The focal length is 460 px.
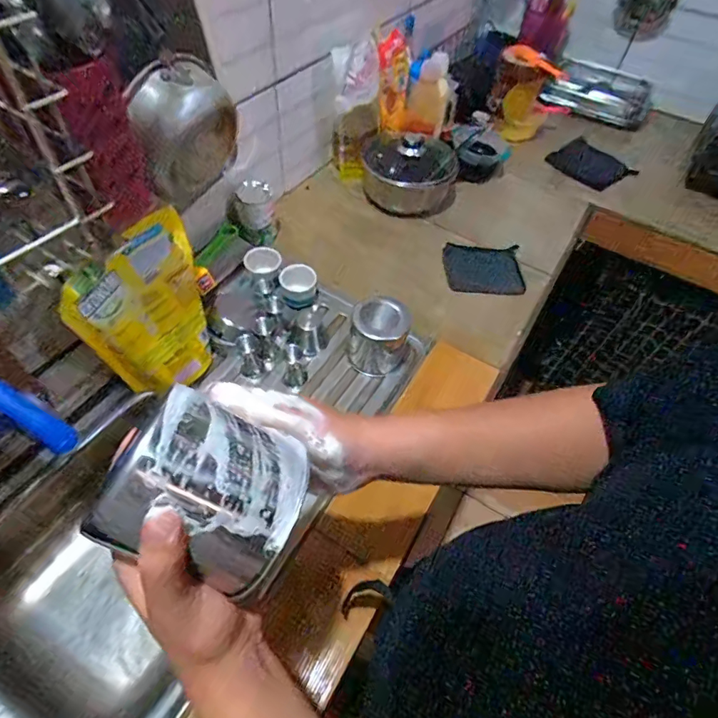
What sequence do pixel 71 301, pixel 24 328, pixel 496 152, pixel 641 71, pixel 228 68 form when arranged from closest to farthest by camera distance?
pixel 71 301, pixel 24 328, pixel 228 68, pixel 496 152, pixel 641 71

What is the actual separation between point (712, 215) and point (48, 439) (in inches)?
55.66

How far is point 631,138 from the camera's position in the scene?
51.06 inches

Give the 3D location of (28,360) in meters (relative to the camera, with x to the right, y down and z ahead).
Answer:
(-0.482, 0.003, 0.671)

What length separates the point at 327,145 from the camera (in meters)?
1.084

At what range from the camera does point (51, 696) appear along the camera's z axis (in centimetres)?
51.7

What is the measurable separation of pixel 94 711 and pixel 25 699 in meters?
0.075

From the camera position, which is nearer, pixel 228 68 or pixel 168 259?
pixel 168 259

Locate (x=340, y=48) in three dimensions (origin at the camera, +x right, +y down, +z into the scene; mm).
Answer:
(-34, -586, 866)

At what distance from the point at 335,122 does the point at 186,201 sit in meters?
0.488

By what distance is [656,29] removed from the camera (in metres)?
1.218

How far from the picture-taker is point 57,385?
0.698m

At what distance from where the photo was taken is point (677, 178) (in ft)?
3.829

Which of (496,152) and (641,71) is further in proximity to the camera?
(641,71)

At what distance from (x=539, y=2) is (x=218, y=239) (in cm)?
115.3

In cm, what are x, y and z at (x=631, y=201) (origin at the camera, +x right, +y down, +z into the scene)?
(69.8, -40.3, 117.6)

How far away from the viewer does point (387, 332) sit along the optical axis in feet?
2.361

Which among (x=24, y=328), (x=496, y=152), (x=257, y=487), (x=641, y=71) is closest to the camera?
(x=257, y=487)

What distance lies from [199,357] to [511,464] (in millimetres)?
534

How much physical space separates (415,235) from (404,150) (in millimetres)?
182

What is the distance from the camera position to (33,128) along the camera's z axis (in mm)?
419

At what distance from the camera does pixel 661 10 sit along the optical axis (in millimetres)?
1176
